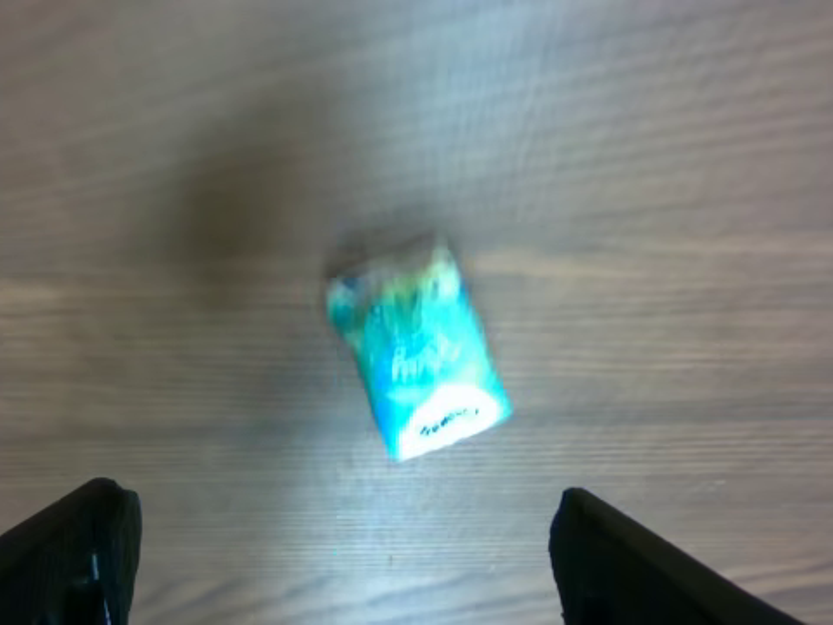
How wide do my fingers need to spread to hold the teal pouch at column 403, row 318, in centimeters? 4.8 centimeters
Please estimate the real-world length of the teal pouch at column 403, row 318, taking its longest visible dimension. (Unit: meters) 0.079 meters
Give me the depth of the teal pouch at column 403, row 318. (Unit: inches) 8.1 inches
